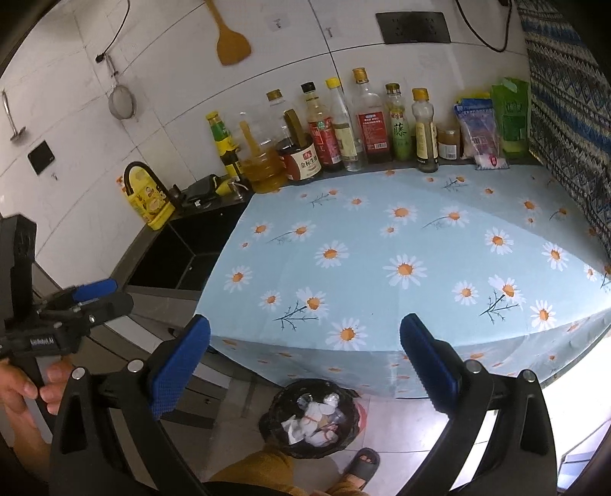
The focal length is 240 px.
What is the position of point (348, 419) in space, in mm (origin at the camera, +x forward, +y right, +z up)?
(515, 125, -457)

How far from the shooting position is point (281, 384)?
2.187 ft

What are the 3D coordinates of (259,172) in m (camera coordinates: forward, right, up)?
(0.600, -0.118, 0.217)

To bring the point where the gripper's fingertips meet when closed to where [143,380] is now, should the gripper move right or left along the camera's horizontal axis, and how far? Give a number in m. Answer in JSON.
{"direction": "left", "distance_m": 0.061}

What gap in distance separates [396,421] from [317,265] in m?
0.919

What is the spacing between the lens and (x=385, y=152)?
1.742ft

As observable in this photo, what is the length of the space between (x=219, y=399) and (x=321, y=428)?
808 mm

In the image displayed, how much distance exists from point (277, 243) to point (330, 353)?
0.250 m

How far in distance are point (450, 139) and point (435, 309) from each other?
43.0 cm

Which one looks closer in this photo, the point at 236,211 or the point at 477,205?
the point at 477,205

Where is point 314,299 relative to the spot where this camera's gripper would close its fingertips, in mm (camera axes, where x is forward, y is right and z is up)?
(225, 17, -34)

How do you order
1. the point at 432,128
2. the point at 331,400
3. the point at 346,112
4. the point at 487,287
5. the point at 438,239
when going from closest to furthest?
the point at 487,287
the point at 438,239
the point at 432,128
the point at 346,112
the point at 331,400

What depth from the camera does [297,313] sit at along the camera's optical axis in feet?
1.140

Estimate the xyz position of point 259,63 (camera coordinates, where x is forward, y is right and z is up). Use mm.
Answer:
(449, -112, 490)

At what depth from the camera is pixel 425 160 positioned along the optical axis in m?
0.450

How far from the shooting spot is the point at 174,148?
2.275ft

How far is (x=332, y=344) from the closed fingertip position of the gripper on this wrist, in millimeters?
191

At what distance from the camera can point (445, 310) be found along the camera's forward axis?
0.267m

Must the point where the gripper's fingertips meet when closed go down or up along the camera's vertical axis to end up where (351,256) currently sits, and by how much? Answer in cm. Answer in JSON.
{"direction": "up", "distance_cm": 3.0}

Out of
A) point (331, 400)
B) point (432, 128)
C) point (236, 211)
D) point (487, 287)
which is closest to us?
point (487, 287)

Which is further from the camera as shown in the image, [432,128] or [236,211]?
[236,211]

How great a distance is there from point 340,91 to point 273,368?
67.2cm

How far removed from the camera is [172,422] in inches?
29.30

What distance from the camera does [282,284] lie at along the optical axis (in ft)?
1.299

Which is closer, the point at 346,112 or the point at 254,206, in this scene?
the point at 346,112

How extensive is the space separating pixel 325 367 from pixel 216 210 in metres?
0.557

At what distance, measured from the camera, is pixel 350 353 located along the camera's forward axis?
29.2 centimetres
